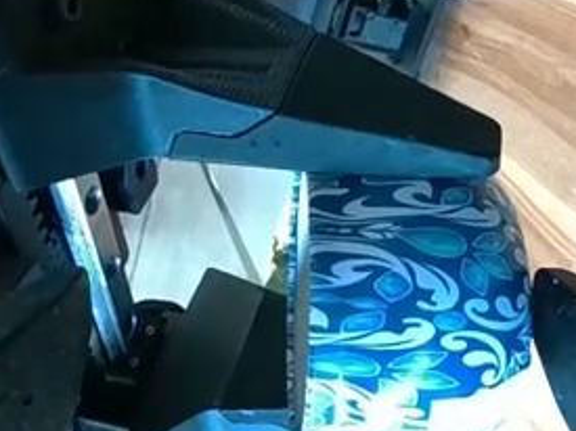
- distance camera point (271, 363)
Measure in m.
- Point (271, 363) sits about 0.165 m away.
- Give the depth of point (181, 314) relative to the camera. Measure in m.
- It's 0.183 m away.
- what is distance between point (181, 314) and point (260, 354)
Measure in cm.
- About 2.8 cm apart.
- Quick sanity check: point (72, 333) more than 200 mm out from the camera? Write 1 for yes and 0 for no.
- 0
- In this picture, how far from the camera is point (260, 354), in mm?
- About 167 mm from the camera.
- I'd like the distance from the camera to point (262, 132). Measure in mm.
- Roughly 108 mm from the viewpoint.
